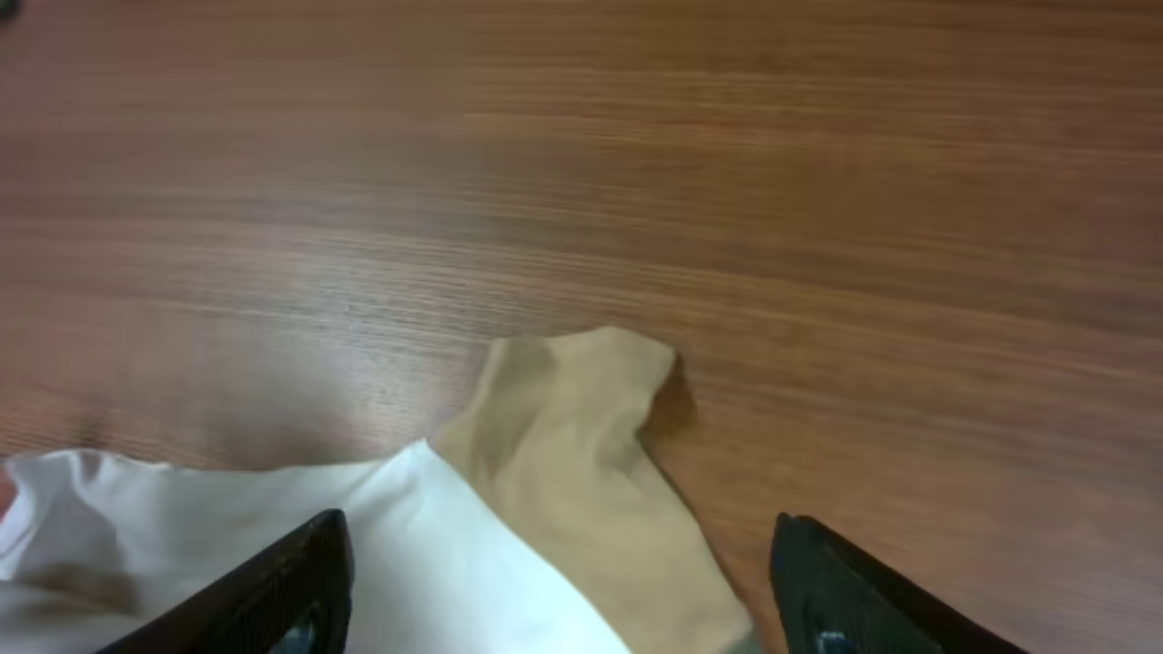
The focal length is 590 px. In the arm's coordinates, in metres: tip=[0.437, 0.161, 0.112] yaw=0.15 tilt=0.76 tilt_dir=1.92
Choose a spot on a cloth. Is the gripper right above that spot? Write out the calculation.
Cloth: at (531, 547)
Spot straight below the gripper: (639, 527)
Gap right in the image ≈ -0.040 m
Gap up in the image ≈ -0.007 m
Image right, in the arm's axes = (cos(yaw), sin(yaw)) = (cos(0.15), sin(0.15)) = (0.989, 0.149)
Image up, in the arm's axes = (-sin(yaw), cos(yaw)) = (-0.149, 0.989)
Move = gap right · image right + gap up · image up = -0.040 · (0.989, 0.149) + (-0.007) · (-0.149, 0.989) = (-0.039, -0.013) m
Target = tip + move = (0.437, 0.161) + (-0.039, -0.013) = (0.398, 0.148) m
Length of the move = √((-0.039)² + (-0.013)²) = 0.041 m
Lined up (within 0.02 m)? 0.041 ≥ 0.02, so no
